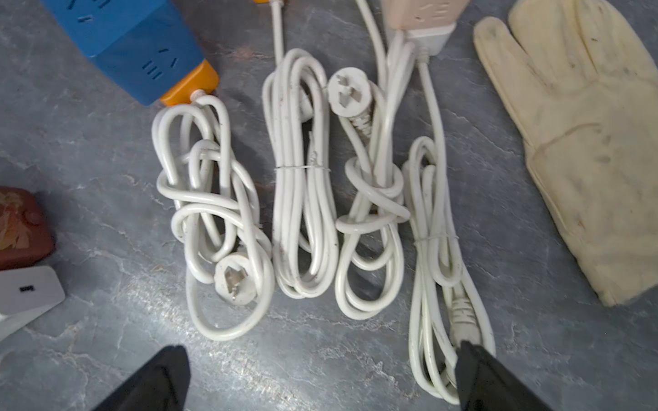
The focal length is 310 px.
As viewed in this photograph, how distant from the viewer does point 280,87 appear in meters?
0.230

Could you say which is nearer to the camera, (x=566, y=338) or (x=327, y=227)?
(x=327, y=227)

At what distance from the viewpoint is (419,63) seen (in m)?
0.262

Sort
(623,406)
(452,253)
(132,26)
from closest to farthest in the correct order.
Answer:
(132,26), (452,253), (623,406)

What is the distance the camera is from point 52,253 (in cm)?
24.7

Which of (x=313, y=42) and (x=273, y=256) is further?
(x=313, y=42)

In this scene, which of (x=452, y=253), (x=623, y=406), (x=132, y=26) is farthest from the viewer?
(x=623, y=406)

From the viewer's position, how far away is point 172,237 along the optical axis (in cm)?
25.1

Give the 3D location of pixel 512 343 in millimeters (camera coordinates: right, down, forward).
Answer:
(146, 103, 255)

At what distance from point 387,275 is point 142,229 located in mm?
206

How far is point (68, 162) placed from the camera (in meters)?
0.253

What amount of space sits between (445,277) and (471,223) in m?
0.063

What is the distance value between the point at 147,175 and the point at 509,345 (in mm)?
326

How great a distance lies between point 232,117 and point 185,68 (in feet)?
0.184

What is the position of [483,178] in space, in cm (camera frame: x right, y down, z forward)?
(13.1, -2.2, 26.6)

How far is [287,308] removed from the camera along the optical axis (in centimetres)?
25.1

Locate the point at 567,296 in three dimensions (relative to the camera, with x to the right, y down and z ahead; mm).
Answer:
(193, 69, 260)

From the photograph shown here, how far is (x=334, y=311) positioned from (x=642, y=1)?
14.98 inches

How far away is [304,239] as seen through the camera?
9.70 inches

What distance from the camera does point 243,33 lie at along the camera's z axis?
26.9 centimetres

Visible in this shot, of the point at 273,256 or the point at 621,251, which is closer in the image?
the point at 273,256

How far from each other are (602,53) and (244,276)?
344mm

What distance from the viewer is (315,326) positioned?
251 millimetres
